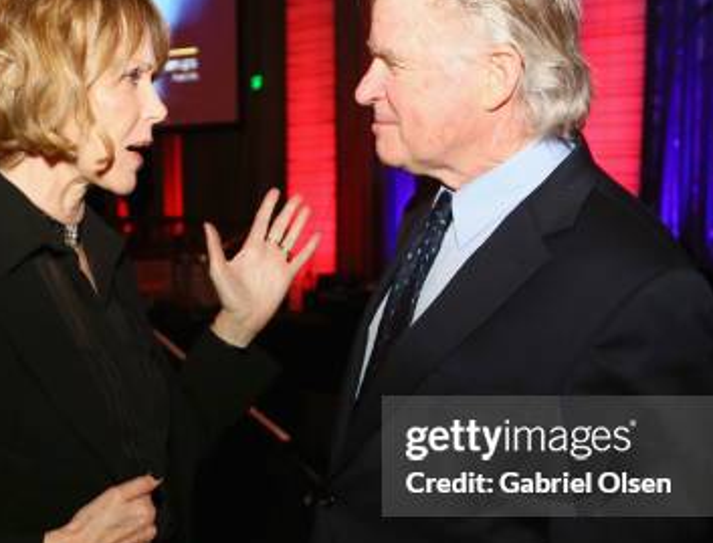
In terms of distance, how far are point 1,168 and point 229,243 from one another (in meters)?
10.2

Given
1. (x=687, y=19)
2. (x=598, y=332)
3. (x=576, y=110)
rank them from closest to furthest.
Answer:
(x=598, y=332)
(x=576, y=110)
(x=687, y=19)

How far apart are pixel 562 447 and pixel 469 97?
51 cm

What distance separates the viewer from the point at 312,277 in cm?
1130

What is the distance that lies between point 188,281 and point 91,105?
8468 mm

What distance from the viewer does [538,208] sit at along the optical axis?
1403 millimetres

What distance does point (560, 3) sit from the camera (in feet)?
4.84

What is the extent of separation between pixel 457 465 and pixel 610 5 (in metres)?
7.42

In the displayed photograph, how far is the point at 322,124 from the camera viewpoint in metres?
11.4

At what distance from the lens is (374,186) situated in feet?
34.1

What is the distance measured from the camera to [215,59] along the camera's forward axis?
1320 cm

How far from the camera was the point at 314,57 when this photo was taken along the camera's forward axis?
37.3 feet

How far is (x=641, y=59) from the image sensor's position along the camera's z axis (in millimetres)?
7985

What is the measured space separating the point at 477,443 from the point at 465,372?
0.09 m

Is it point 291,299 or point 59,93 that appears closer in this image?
point 59,93

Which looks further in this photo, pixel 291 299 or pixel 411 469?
pixel 291 299

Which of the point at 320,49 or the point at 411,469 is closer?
the point at 411,469

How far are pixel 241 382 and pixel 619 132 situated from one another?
6.67m

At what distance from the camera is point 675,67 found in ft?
30.8

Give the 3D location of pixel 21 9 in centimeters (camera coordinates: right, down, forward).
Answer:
(-47, -36, 140)

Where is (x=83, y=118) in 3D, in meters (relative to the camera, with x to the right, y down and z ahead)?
(-0.38, -0.22, 1.43)

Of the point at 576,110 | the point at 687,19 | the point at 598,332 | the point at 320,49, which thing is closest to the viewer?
the point at 598,332

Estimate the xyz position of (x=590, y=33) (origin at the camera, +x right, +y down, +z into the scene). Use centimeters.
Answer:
(179, -183, 811)
